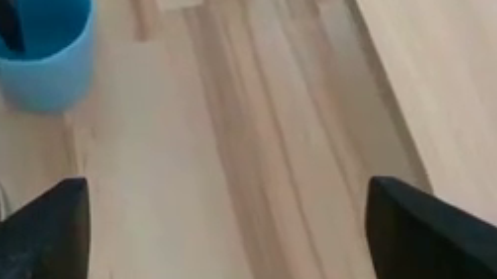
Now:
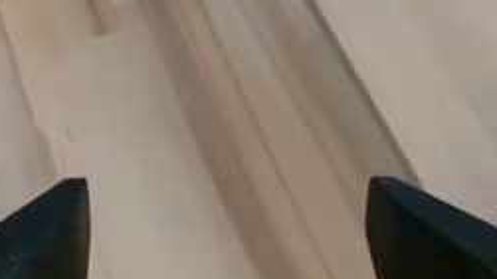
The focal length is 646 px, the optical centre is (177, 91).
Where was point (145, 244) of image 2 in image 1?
[157, 261]
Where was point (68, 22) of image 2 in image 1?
[111, 21]
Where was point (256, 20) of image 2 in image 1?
[301, 50]
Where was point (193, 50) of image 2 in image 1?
[233, 70]
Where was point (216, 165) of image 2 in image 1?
[240, 192]
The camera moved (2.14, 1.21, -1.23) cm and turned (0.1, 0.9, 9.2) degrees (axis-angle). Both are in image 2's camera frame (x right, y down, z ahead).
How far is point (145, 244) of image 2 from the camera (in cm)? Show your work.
In image 1: (157, 261)
Lens distortion: small
Without the rotation = (157, 261) rotated by (-0.1, -0.9, -9.2) degrees = (174, 264)
Shift in x = 174 − 145 = 29 px
Pixels from centre = 174 − 177 = -3 px
Depth = (focal length × move right − pixels from centre × move ahead) ÷ shift = (646 × 2.14 − (-3) × (-1.23)) ÷ 29 = (1382.44 − 3.69) ÷ 29 = 1378.75 ÷ 29 = 47.5 cm
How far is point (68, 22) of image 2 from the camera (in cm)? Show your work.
In image 1: (111, 21)
Lens distortion: small
Without the rotation = (111, 21) rotated by (-0.1, -0.9, -9.2) degrees = (91, 34)
Shift in x = 91 − 68 = 23 px
Pixels from centre = 91 − 177 = -86 px
Depth = (focal length × move right − pixels from centre × move ahead) ÷ shift = (646 × 2.14 − (-86) × (-1.23)) ÷ 23 = (1382.44 − 105.78) ÷ 23 = 1276.66 ÷ 23 = 55.5 cm
